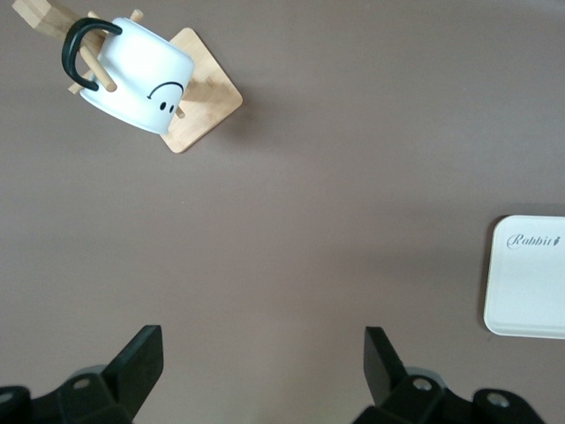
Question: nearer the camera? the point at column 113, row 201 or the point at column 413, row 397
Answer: the point at column 413, row 397

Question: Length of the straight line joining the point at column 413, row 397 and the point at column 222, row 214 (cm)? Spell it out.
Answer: fifty-seven centimetres

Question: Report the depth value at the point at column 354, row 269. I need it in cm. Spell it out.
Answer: sixty-three centimetres

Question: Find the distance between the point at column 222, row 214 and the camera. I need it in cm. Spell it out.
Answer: sixty-four centimetres

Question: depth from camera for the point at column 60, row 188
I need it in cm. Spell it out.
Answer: sixty-six centimetres

